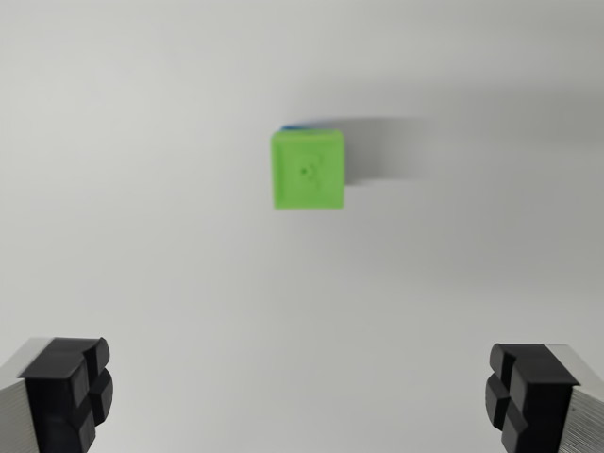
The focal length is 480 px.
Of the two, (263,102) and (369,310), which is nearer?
(263,102)

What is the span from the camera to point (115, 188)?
0.471m

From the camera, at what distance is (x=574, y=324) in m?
0.506

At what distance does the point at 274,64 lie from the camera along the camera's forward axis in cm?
43.8

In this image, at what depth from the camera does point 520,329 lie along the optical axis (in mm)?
509

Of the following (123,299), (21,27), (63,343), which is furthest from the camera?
(123,299)

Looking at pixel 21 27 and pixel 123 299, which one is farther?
pixel 123 299

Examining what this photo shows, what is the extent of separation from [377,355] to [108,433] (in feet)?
1.053

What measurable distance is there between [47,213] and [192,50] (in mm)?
217

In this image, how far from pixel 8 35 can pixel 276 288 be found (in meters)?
0.343

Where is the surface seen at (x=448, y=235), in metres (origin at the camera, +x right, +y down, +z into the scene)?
(0.140, 0.007, 0.481)

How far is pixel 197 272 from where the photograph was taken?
49.5 centimetres

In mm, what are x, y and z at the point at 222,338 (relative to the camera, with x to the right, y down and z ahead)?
(-94, 119, 516)

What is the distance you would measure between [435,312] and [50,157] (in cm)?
41.5

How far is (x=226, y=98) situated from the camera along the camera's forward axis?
0.446 metres

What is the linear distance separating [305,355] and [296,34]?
12.80 inches

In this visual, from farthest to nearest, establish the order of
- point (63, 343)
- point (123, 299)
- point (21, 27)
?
point (123, 299)
point (21, 27)
point (63, 343)

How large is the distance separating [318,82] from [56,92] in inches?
9.58

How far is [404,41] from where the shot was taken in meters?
0.431

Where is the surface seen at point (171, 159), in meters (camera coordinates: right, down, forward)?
(-0.133, -0.067, 0.463)

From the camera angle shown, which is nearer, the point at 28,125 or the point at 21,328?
the point at 28,125

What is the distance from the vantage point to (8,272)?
1.630 ft

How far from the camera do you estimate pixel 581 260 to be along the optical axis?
0.486m
